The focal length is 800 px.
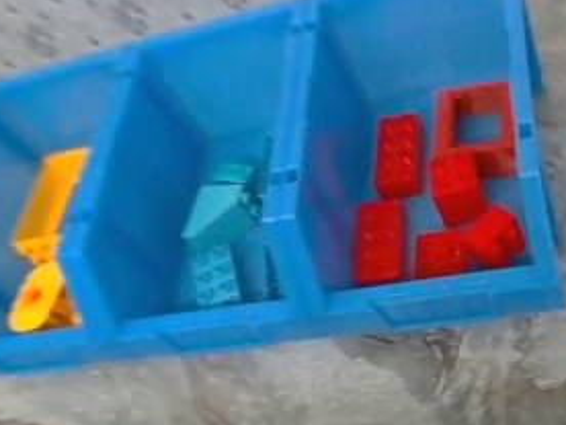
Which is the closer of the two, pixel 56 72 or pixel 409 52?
pixel 409 52

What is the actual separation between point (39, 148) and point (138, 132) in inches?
6.47

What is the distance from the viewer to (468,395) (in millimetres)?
481

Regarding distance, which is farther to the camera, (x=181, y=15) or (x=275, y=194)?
(x=181, y=15)

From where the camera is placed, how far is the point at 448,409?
18.94 inches

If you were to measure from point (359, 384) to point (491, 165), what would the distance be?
0.176 m

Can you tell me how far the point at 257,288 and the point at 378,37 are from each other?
0.206m

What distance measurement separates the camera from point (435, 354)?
0.506 meters

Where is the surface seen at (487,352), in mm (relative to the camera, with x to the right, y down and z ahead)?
(128, 87, 492)

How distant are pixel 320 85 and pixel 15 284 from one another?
0.320 meters

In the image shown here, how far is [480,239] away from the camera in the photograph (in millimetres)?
501

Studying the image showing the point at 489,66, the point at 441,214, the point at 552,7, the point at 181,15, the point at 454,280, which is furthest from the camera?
the point at 181,15

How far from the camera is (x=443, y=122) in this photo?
22.38 inches

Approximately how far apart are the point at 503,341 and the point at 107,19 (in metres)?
0.544

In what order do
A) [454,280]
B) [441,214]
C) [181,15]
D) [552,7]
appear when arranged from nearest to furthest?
[454,280]
[441,214]
[552,7]
[181,15]

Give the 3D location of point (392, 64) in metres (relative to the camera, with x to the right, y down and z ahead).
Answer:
(0.085, -0.113, 0.611)

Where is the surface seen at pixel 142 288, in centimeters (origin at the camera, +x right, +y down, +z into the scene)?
(-10.0, 5.5, 58.4)

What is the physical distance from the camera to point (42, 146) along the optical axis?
73.7 cm

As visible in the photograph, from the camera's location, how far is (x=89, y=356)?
57.8 cm

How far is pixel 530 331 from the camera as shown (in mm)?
488

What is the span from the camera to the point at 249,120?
683 millimetres

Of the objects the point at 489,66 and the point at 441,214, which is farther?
the point at 489,66

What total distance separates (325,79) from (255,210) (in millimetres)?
123
